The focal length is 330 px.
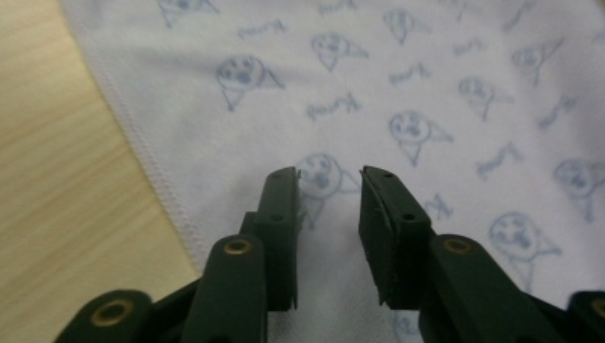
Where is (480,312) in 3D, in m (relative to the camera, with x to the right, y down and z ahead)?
(0.029, 0.023, 0.053)

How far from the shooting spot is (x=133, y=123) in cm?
12.4

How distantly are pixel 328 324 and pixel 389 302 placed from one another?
0.019 metres

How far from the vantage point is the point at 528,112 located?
0.555ft

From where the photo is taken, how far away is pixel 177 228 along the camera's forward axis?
0.352 ft

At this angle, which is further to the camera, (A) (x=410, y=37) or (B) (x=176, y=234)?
(A) (x=410, y=37)

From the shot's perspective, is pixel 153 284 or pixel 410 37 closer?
pixel 153 284

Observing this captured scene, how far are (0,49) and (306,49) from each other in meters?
0.127

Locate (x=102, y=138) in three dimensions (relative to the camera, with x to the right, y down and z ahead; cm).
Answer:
(-7.4, -1.2, 11.9)

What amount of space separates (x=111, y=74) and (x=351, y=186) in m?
0.109

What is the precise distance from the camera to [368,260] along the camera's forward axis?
8.8cm

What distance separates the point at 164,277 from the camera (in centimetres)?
10.0

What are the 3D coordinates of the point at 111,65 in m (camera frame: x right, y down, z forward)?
(-0.081, -0.045, 0.136)

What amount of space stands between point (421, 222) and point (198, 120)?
8.0cm

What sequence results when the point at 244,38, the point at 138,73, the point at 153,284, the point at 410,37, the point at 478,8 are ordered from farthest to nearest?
the point at 478,8 → the point at 410,37 → the point at 244,38 → the point at 138,73 → the point at 153,284

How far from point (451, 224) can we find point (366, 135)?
0.044 metres

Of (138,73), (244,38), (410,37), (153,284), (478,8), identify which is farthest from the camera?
(478,8)

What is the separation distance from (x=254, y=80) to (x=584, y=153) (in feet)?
0.532

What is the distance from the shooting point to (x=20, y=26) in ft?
0.456

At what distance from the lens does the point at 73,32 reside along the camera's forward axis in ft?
0.470

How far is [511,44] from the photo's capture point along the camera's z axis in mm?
197

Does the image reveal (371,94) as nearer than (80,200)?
No

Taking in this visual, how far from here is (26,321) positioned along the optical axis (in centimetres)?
8.7
